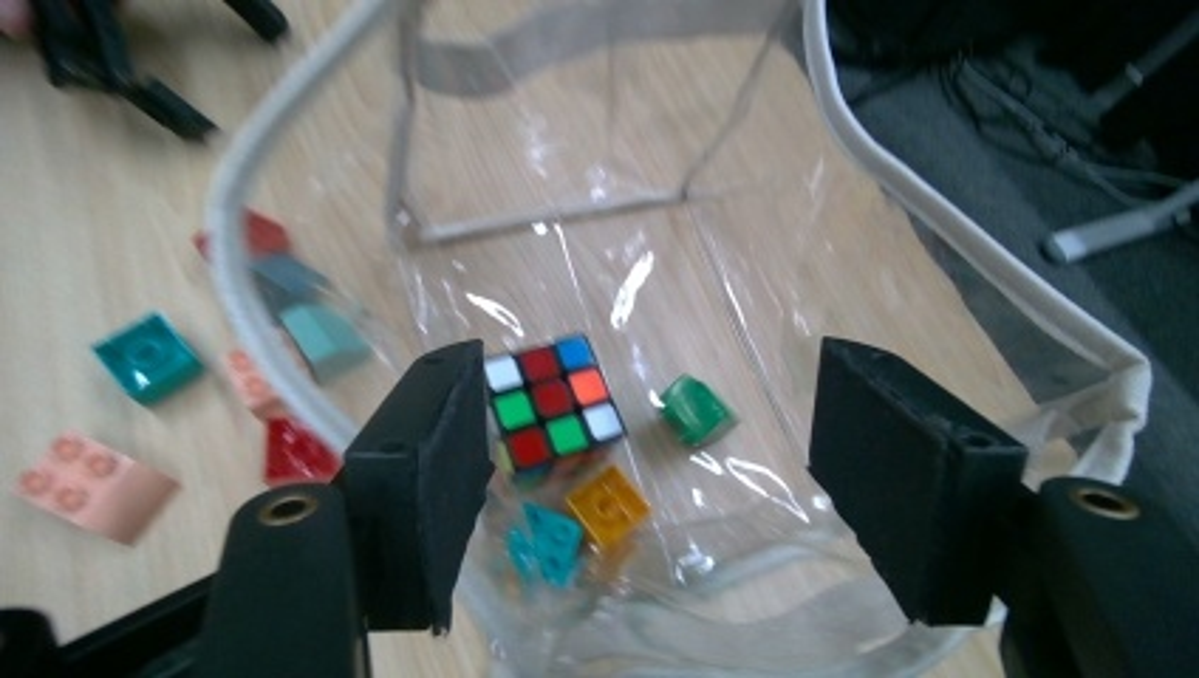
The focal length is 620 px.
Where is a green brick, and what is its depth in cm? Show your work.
Pixel: (697, 411)
Opposite edges: (670, 383), (716, 437)
Span in the image = √((716 − 670)² + (437 − 383)²) = 71 px
Actual span ≈ 3.9 cm
Depth = focal length × actual span ÷ span in the image = 620 × 3.9 ÷ 71 = 34.1 cm
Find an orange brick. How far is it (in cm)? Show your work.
Pixel: (609, 504)
Opposite edges: (588, 482), (627, 534)
Span in the image = √((627 − 588)² + (534 − 482)²) = 65 px
Actual span ≈ 3.2 cm
Depth = focal length × actual span ÷ span in the image = 620 × 3.2 ÷ 65 = 30.5 cm
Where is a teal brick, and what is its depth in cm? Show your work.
Pixel: (547, 543)
Opposite edges: (506, 537), (578, 551)
Span in the image = √((578 − 506)² + (551 − 537)²) = 73 px
Actual span ≈ 3.5 cm
Depth = focal length × actual span ÷ span in the image = 620 × 3.5 ÷ 73 = 29.7 cm
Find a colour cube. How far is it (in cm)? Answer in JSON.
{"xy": [552, 405], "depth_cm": 28.5}
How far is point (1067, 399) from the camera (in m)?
0.18
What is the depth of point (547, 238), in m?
0.39
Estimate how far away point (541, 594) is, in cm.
30.0
